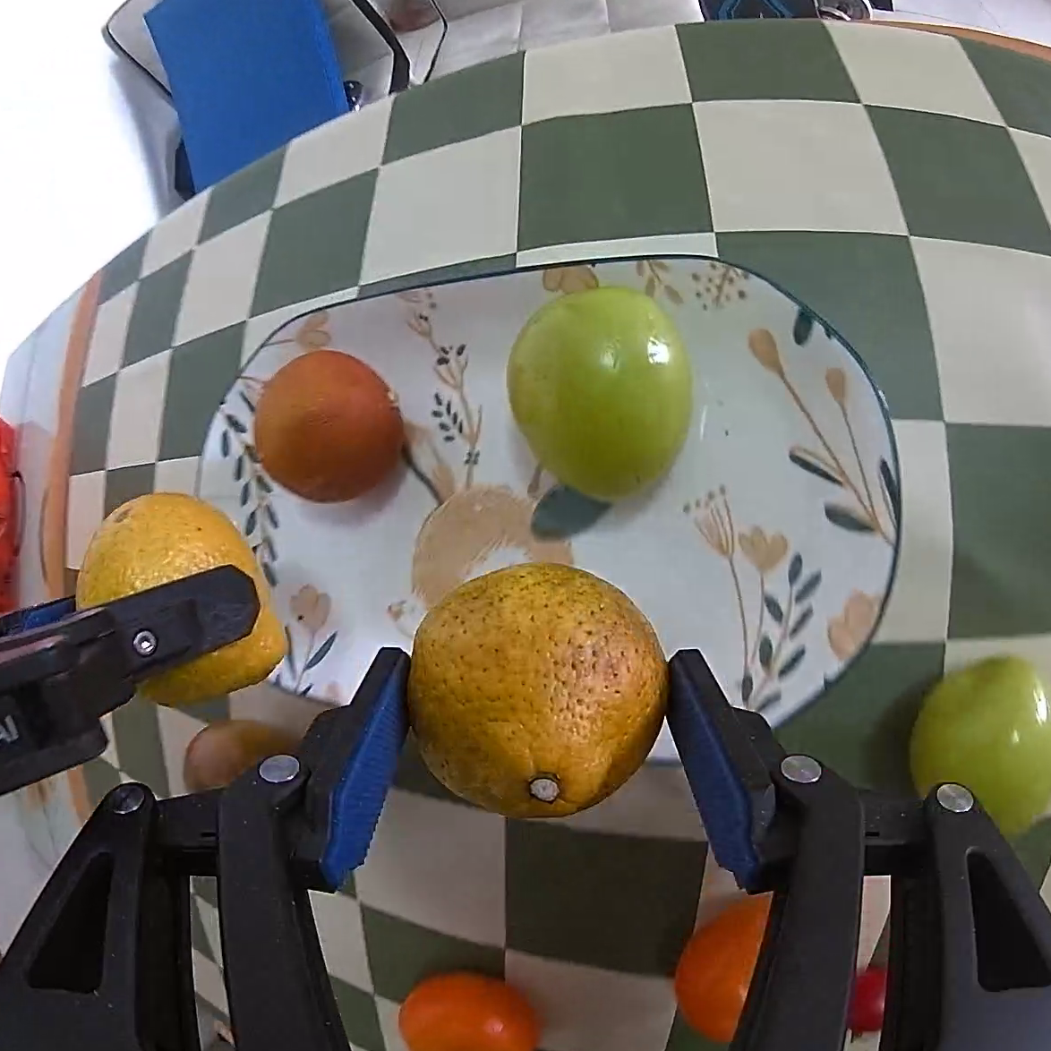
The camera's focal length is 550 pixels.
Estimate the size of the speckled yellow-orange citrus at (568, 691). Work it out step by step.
Physical size: about 5.1 cm
Opposite edges: (407, 691), (667, 691)
Apparent size = 667 - 407 = 260 px
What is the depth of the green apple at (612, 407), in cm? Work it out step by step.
Physical size: about 5.6 cm
Opposite edges: (557, 297), (650, 483)
Apparent size = sqrt((650 - 557)^2 + (483 - 297)^2) = 208 px
Depth = focal length * physical size / apparent size = 550 * 5.6 / 208 = 14.8 cm
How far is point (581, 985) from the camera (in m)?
0.176
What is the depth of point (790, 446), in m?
0.157
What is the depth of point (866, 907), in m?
0.143
